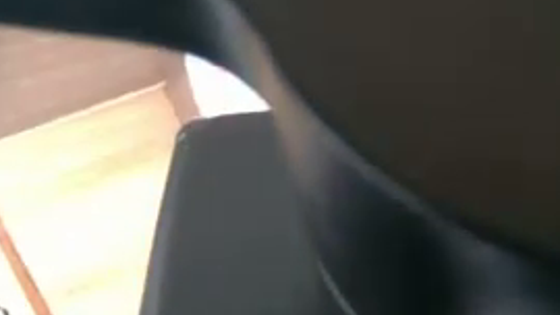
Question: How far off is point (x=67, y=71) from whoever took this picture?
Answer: 86.6 centimetres

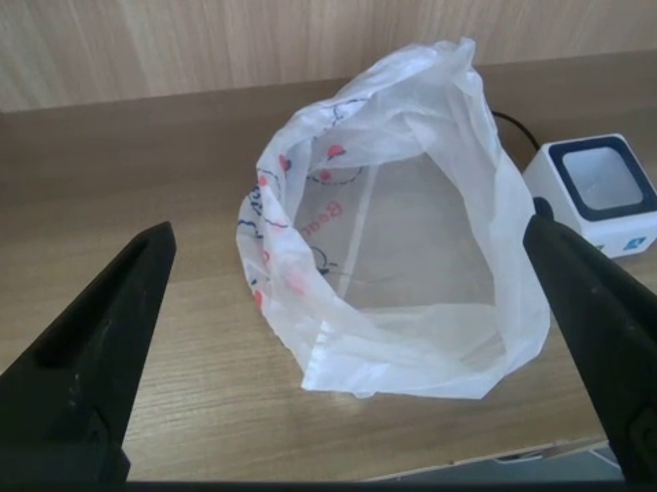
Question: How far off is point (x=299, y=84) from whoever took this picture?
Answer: 56.8 centimetres

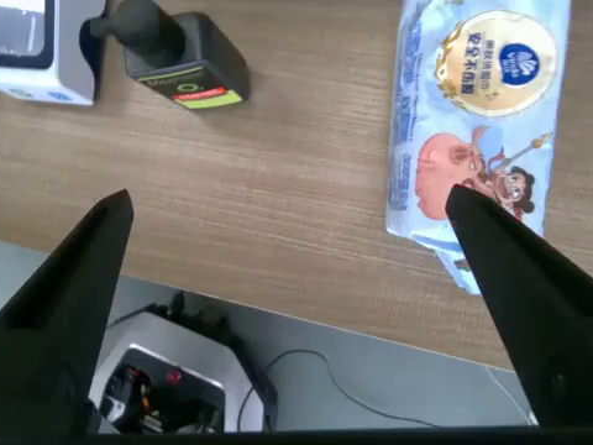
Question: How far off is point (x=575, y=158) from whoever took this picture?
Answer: 33.0 centimetres

